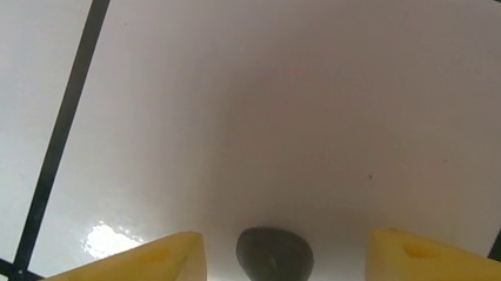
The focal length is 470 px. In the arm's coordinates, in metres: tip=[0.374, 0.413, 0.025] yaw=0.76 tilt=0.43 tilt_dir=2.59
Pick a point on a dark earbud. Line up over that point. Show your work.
Dark earbud: at (275, 266)
Where the gripper would land: (287, 245)
Error right in the image ≈ -0.003 m
Error up in the image ≈ -0.004 m
Image right, in the arm's axes = (cos(yaw), sin(yaw)) = (cos(0.76), sin(0.76)) = (0.725, 0.689)
Image up, in the arm's axes = (-sin(yaw), cos(yaw)) = (-0.689, 0.725)
Move = error right · image right + error up · image up = -0.003 · (0.725, 0.689) + (-0.004) · (-0.689, 0.725) = (0.001, -0.005) m
Goal = tip + move = (0.374, 0.413) + (0.001, -0.005) = (0.375, 0.408) m
Length of the move = √(0.001² + (-0.005)²) = 0.005 m
Already lined up (within 0.02 m)? 0.005 < 0.02, so yes
